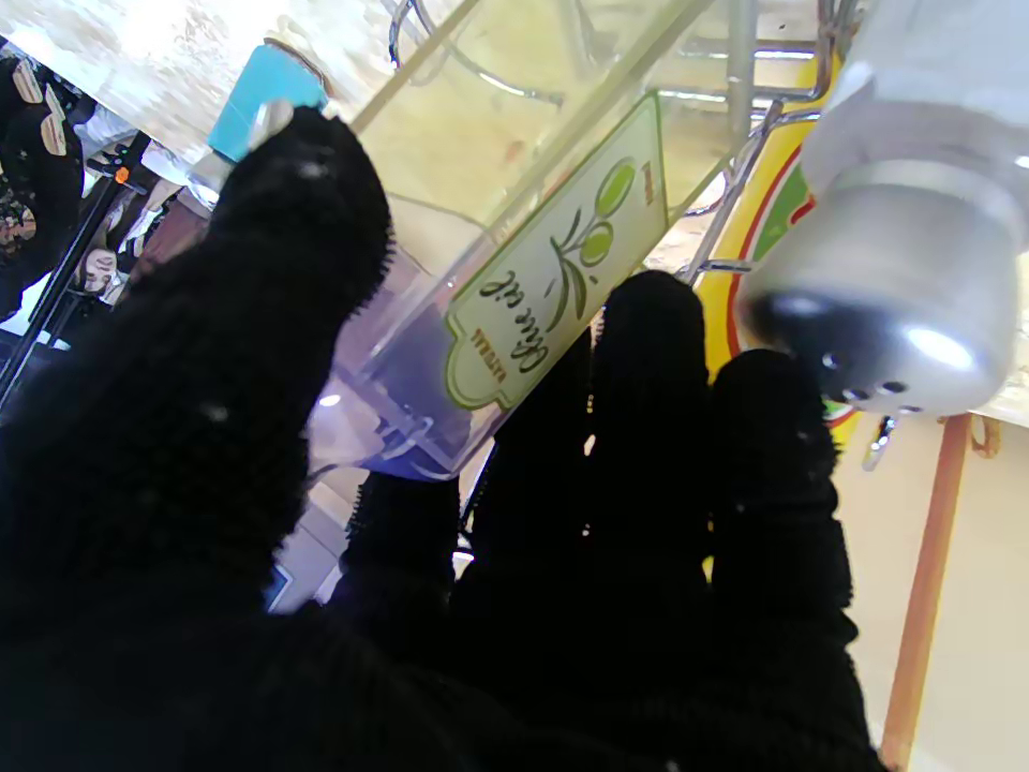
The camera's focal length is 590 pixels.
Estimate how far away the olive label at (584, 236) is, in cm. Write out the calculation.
Physical size ≈ 6.1 cm
Edges: (448, 393), (662, 147)
Apparent size = √((662 − 448)² + (393 − 147)²) = 326 px
Depth = focal length × physical size ÷ apparent size = 590 × 6.1 ÷ 326 = 11.0 cm
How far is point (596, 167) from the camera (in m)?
0.101
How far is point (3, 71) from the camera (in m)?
0.184
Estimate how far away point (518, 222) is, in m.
0.098
